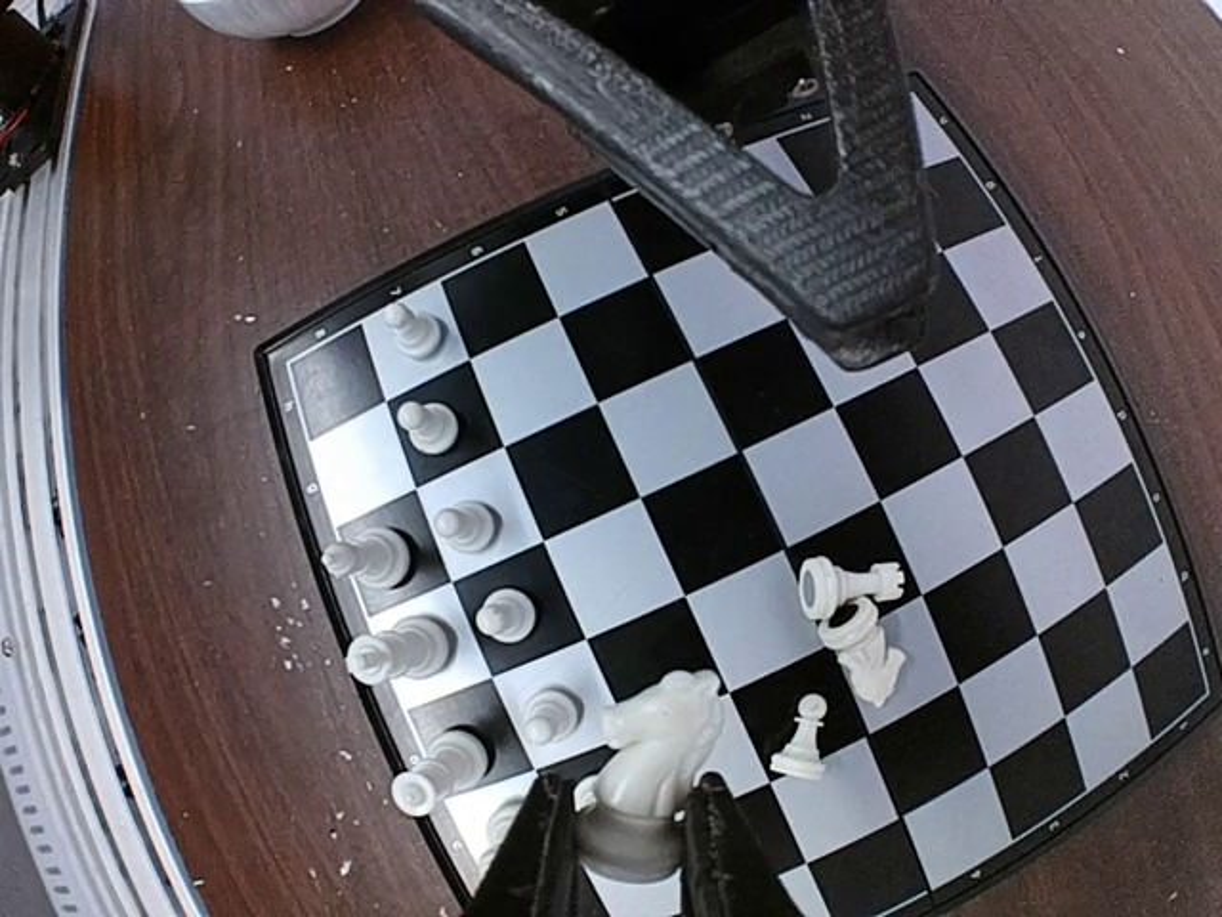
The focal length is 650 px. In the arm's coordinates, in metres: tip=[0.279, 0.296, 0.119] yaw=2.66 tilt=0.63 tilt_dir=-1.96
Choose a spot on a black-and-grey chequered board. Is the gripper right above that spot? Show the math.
Black-and-grey chequered board: pixel (663, 447)
Spot straight below the gripper: (631, 801)
Gap right in the image ≈ 0.005 m
Gap up in the image ≈ 0.076 m
Image right, in the arm's axes = (cos(yaw), sin(yaw)) = (cos(2.66), sin(2.66)) = (-0.886, 0.463)
Image up, in the arm's axes = (-sin(yaw), cos(yaw)) = (-0.463, -0.886)
Move = gap right × image right + gap up × image up = 0.005 × (-0.886, 0.463) + 0.076 × (-0.463, -0.886) = (-0.040, -0.065) m
Goal = tip + move = (0.279, 0.296) + (-0.040, -0.065) = (0.239, 0.231) m
Distance to move = √((-0.040)² + (-0.065)²) = 0.076 m
Lined up (within 0.02 m)? 0.076 ≥ 0.02, so no
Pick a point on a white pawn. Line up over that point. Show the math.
White pawn: pixel (455, 765)
Spot straight below the gripper: (631, 801)
Gap right in the image ≈ -0.057 m
Gap up in the image ≈ -0.018 m, after correcting for the viewing angle (in raw pixels, the point is above the landing spot)
Image right, in the arm's axes = (cos(yaw), sin(yaw)) = (cos(2.66), sin(2.66)) = (-0.886, 0.463)
Image up, in the arm's axes = (-sin(yaw), cos(yaw)) = (-0.463, -0.886)
Move = gap right × image right + gap up × image up = -0.057 × (-0.886, 0.463) + (-0.018) × (-0.463, -0.886) = (0.059, -0.010) m
Goal = tip + move = (0.279, 0.296) + (0.059, -0.010) = (0.338, 0.286) m
Distance to move = √(0.059² + (-0.010)²) = 0.060 m
Lined up already (within 0.02 m)? 0.060 ≥ 0.02, so no
